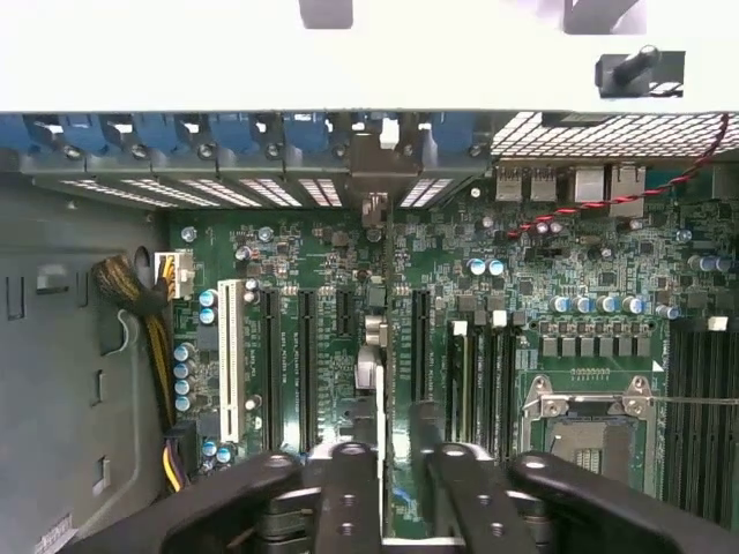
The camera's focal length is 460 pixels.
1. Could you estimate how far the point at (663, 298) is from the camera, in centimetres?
25.1cm
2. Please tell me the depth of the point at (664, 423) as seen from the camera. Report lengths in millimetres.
256mm
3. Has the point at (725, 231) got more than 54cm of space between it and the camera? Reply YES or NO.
NO
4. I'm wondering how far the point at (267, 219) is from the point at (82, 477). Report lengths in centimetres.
14.5cm
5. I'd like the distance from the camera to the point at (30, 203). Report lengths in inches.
6.0in
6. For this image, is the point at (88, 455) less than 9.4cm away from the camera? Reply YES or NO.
NO
